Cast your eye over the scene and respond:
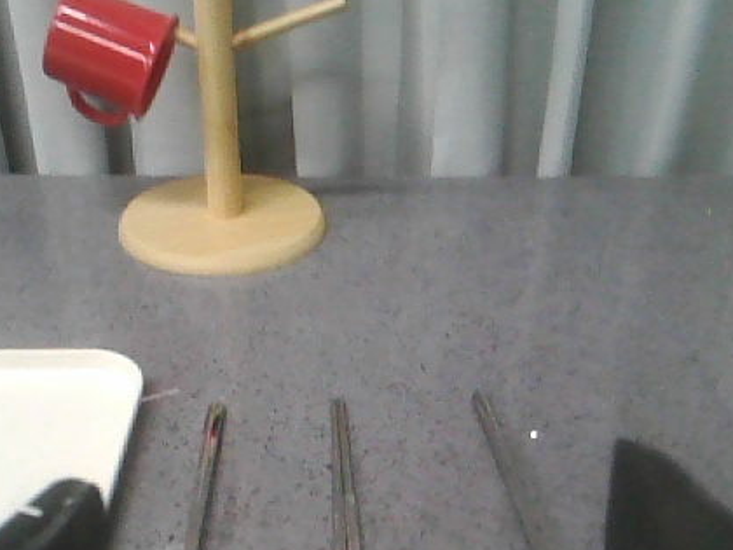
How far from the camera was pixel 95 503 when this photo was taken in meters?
0.10

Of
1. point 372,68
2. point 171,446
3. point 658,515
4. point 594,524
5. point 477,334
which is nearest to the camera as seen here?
point 658,515

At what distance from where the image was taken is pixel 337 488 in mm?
402

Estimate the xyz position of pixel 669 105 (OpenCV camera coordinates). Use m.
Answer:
(0.244, -0.136, 0.707)

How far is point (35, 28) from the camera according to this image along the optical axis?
0.67m

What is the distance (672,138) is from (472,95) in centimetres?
17.3

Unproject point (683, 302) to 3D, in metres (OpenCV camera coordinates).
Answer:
(0.202, 0.018, 0.557)

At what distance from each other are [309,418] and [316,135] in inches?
12.68

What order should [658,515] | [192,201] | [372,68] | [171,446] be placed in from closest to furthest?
1. [658,515]
2. [171,446]
3. [192,201]
4. [372,68]

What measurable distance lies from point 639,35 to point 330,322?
0.36m

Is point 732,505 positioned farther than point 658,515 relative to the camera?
Yes

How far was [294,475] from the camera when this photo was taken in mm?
409

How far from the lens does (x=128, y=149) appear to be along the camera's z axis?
740mm

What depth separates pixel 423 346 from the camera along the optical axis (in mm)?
506

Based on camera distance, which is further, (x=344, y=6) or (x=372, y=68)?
(x=372, y=68)

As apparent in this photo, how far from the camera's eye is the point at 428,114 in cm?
71.4

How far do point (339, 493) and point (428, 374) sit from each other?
107 millimetres

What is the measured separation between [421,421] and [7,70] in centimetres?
47.8

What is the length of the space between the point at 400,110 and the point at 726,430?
38.5 centimetres

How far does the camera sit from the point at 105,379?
1.515 feet

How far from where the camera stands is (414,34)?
2.256 feet

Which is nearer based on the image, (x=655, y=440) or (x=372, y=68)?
(x=655, y=440)

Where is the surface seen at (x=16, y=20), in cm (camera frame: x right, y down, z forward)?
(-27.1, -19.7, 67.0)
